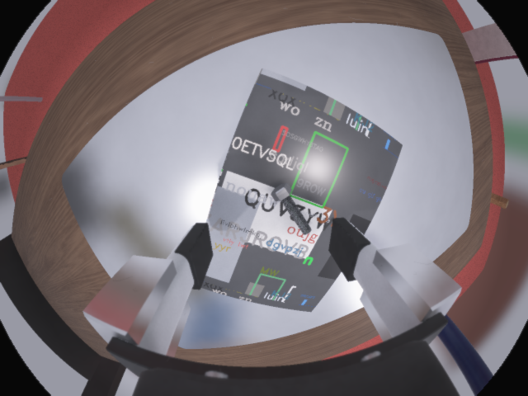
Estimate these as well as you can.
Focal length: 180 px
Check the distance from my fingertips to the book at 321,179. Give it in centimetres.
5.8
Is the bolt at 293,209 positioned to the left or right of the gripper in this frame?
right
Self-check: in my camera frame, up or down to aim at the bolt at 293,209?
up
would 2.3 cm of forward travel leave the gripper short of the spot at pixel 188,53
Yes
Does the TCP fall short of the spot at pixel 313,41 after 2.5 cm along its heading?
Yes
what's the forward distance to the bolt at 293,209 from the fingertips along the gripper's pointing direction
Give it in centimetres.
1.5
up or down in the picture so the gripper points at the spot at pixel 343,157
up
